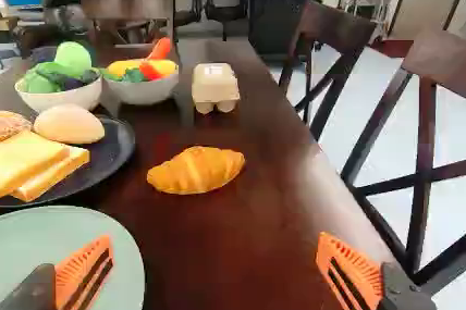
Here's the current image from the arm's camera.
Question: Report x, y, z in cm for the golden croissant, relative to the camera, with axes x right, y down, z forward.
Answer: (-2.2, -2.4, 34.1)

